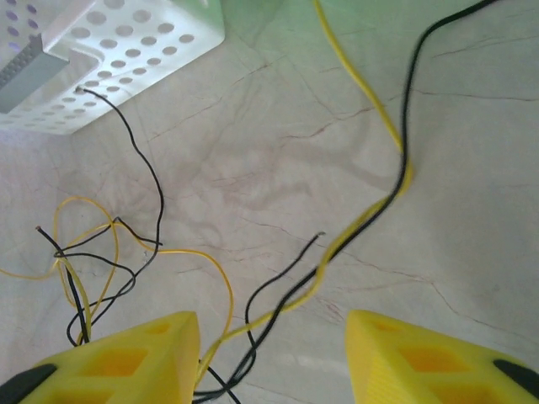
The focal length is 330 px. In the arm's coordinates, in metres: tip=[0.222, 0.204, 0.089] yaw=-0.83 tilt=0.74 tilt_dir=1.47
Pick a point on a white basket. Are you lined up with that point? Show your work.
White basket: pixel (126, 44)
Where the gripper would land if lowered vertically: (356, 284)
Offset right in the picture ≈ -0.108 m
Offset up in the picture ≈ 0.130 m
Picture right, in the arm's axes = (cos(yaw), sin(yaw)) = (cos(-0.83), sin(-0.83)) = (0.675, -0.738)
Picture up, in the arm's axes = (-sin(yaw), cos(yaw)) = (0.738, 0.675)
Move = offset right · picture right + offset up · picture up = -0.108 · (0.675, -0.738) + 0.130 · (0.738, 0.675) = (0.023, 0.167) m
Goal = tip + move = (0.222, 0.204) + (0.023, 0.167) = (0.245, 0.371) m
Distance to move = √(0.023² + 0.167²) = 0.169 m
Lined up (within 0.02 m)? 0.169 ≥ 0.02, so no
